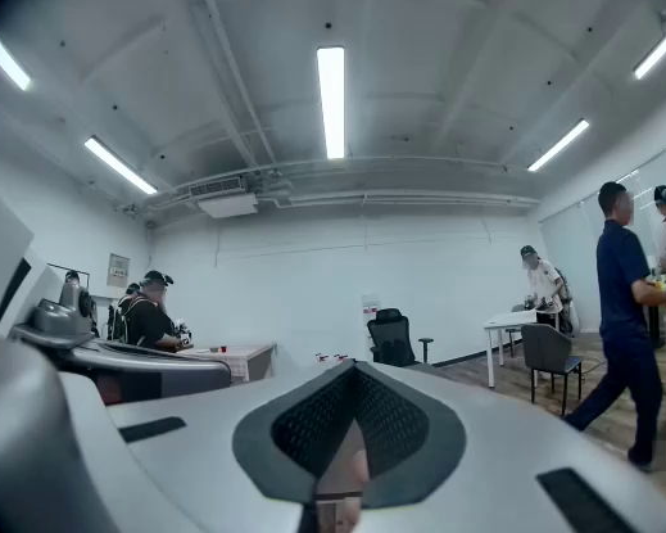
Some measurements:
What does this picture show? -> A wide-angle view from a robot gripper of a white-walled room where several people stand or walk near tables and chairs under strip lights.
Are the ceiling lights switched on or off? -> Switched on
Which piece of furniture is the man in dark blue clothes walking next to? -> A dark chair with thin legs
Which is closer: the small side desk at (230, 358), the ceiling strip light at (331, 100)? -> ceiling strip light
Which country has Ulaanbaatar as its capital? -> Mongolia
